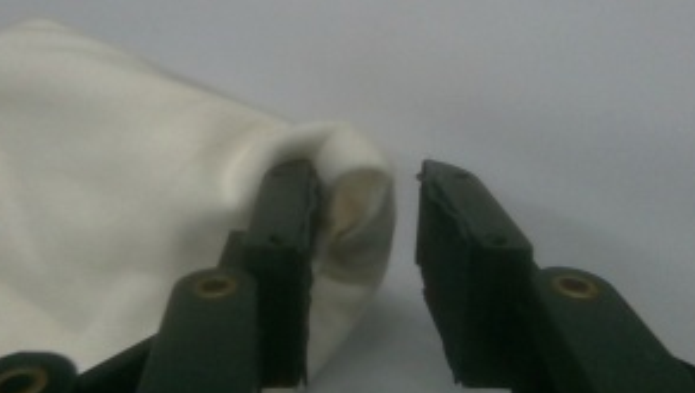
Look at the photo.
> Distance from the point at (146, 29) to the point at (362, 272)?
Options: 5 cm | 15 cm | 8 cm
15 cm
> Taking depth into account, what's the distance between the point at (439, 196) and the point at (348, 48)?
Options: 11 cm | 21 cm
11 cm
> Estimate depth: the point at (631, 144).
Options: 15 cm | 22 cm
15 cm
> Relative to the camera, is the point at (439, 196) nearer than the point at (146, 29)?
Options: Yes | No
Yes
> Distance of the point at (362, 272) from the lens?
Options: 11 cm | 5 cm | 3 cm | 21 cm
11 cm
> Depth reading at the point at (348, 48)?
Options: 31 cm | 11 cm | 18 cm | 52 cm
18 cm
